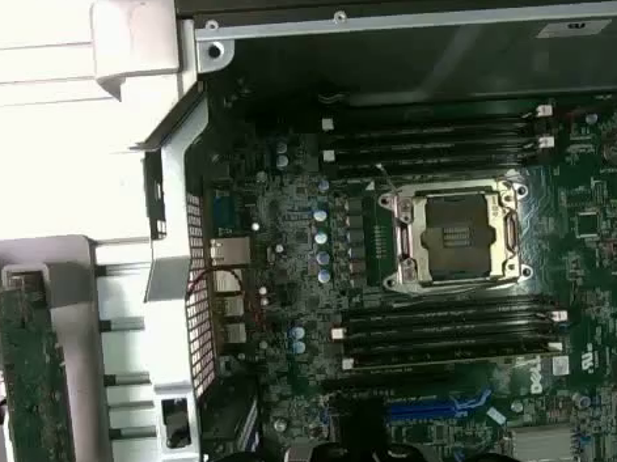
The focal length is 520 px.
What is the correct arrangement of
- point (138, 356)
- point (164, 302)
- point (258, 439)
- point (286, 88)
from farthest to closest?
point (138, 356) → point (258, 439) → point (286, 88) → point (164, 302)

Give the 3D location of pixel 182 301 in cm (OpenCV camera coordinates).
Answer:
(-4.9, 2.8, 20.1)

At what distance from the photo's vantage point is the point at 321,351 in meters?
0.348

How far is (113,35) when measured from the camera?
20.8cm

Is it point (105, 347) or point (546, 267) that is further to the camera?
point (105, 347)

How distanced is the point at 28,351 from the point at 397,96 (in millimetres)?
279

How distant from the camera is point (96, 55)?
21.2 cm

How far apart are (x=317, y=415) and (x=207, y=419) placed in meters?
0.106

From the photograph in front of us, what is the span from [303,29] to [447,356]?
232 mm

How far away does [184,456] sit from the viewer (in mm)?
200

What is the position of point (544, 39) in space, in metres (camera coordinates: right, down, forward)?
(0.116, -0.094, 0.255)

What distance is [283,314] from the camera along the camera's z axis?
0.349m

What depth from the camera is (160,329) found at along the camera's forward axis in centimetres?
20.2

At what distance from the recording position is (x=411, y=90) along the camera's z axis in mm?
334

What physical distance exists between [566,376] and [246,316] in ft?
0.737

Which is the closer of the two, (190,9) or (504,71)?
(190,9)

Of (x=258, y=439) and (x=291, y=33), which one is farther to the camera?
(x=258, y=439)

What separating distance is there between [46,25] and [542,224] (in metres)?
0.373

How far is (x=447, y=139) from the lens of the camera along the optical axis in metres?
0.349

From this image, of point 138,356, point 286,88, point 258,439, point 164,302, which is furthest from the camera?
point 138,356

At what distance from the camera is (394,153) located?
0.349 m

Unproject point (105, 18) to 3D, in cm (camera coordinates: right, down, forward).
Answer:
(-7.9, -8.2, 20.8)

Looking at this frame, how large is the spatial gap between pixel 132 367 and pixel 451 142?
0.274 metres
